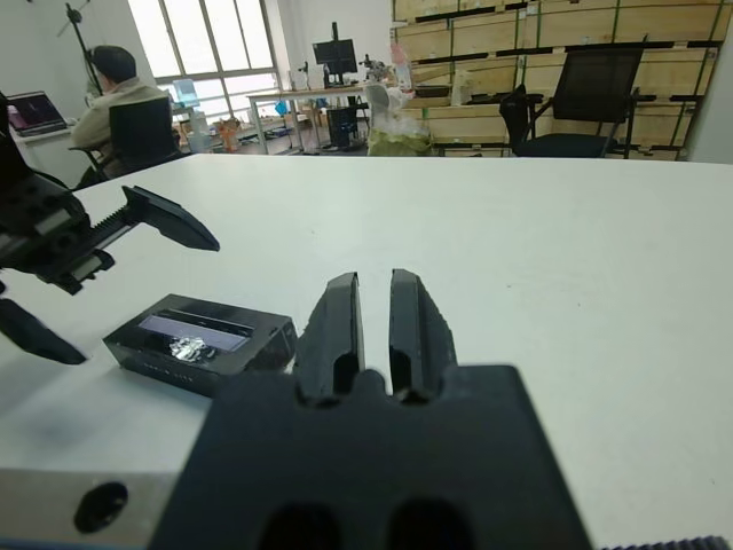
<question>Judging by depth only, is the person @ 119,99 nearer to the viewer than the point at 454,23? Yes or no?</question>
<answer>Yes.</answer>
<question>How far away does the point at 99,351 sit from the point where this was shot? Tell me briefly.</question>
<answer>The camera is separated from the point at 99,351 by 24.5 cm.</answer>
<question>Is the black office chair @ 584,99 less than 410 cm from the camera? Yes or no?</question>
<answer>Yes.</answer>
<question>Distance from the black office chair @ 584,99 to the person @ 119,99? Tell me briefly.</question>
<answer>As the crow flies, the person @ 119,99 to the black office chair @ 584,99 is 249.2 cm.</answer>
